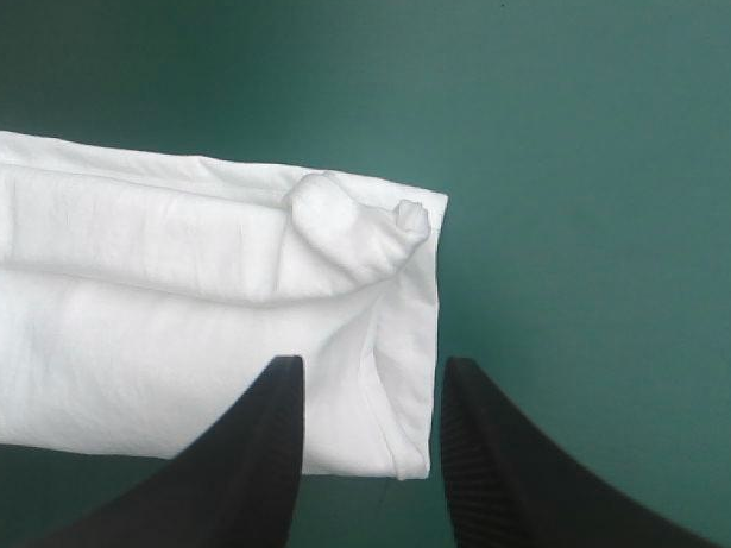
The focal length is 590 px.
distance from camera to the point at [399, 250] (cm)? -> 20.2 cm
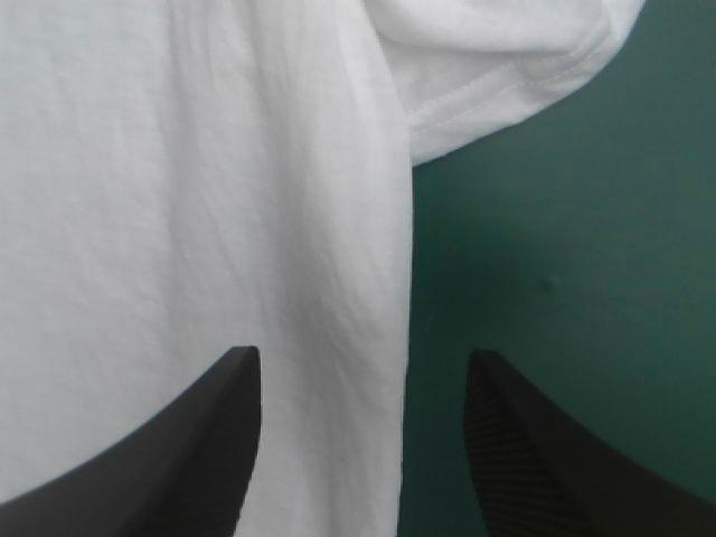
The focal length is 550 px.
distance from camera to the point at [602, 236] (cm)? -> 16.0 cm
